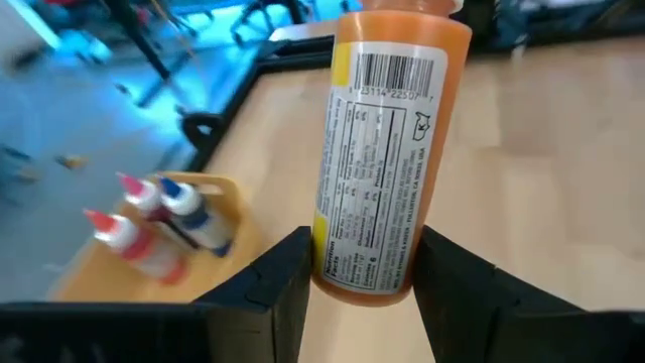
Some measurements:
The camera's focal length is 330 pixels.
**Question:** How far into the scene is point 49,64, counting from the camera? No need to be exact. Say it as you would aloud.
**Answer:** three hundred ninety-one centimetres

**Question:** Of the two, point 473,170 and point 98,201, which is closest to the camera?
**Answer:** point 473,170

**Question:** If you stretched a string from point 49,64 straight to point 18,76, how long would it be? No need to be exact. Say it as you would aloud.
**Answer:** thirty-eight centimetres

